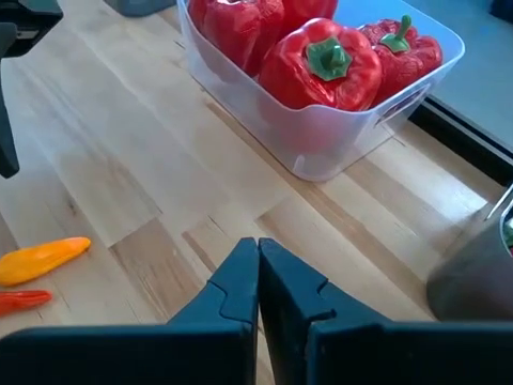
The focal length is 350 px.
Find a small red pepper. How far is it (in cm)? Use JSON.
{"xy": [409, 52], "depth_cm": 24.8}
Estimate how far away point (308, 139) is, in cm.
23.1
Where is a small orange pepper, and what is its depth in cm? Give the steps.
Pixel: (25, 263)
Opposite edges: (26, 248), (35, 277)
Size in pixels = sqrt((35 - 26)**2 + (277 - 248)**2) = 30 px
True size ~ 1.8 cm
Distance = focal length * true size / size in pixels = 350 * 1.8 / 30 = 21.0 cm
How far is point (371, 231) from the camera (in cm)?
25.1
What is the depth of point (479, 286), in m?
0.18
